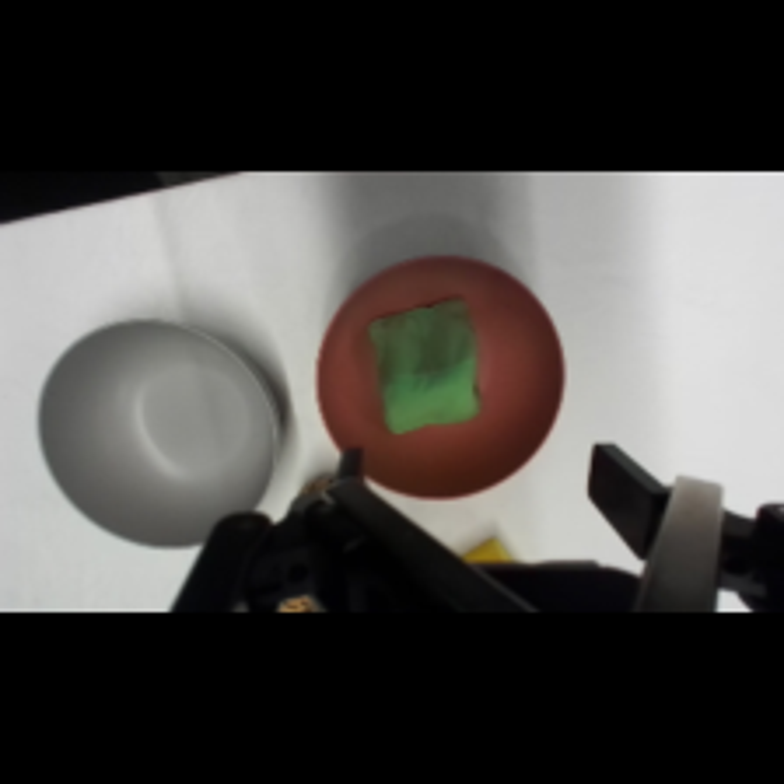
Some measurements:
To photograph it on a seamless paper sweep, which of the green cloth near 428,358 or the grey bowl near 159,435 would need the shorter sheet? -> the green cloth
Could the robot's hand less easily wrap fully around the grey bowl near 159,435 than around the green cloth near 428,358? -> yes
